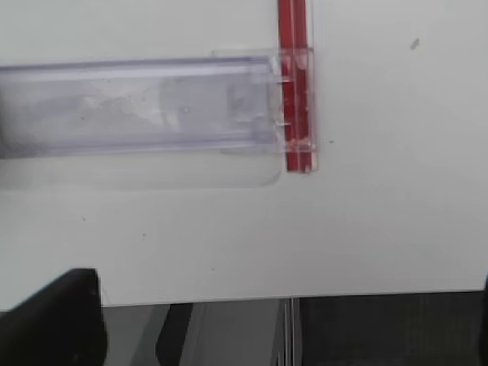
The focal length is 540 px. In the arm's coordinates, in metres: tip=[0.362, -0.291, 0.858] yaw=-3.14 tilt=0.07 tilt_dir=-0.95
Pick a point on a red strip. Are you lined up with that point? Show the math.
Red strip: pixel (296, 104)
Where the gripper would land: (302, 170)
Offset right in the picture ≈ -0.003 m
Offset up in the picture ≈ 0.026 m
Picture right, in the arm's axes = (cos(yaw), sin(yaw)) = (cos(-3.14), sin(-3.14)) = (-1.000, -0.002)
Picture up, in the arm's axes = (-sin(yaw), cos(yaw)) = (0.002, -1.000)
Move = offset right × picture right + offset up × picture up = -0.003 × (-1.000, -0.002) + 0.026 × (0.002, -1.000) = (0.003, -0.026) m
Goal = tip + move = (0.362, -0.291) + (0.003, -0.026) = (0.365, -0.317) m
Length of the move = √(0.003² + (-0.026)²) = 0.026 m
Lined up (within 0.02 m)? 0.026 ≥ 0.02, so no
